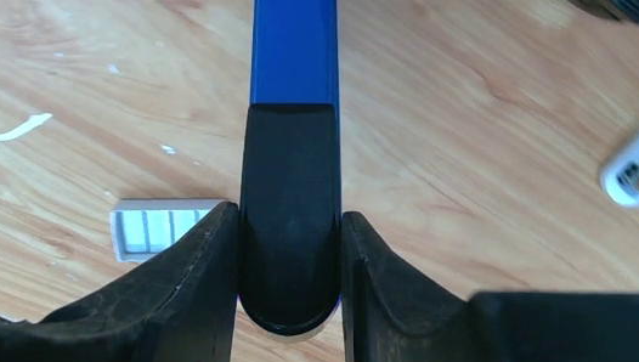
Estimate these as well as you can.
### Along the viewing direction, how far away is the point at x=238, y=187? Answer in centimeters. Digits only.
27

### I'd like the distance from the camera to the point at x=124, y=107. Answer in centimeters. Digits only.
25

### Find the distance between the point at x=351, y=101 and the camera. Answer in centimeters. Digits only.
26

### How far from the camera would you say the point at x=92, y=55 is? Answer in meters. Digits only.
0.24

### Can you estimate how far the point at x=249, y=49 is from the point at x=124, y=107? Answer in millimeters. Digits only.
67

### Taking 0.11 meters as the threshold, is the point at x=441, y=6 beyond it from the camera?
yes

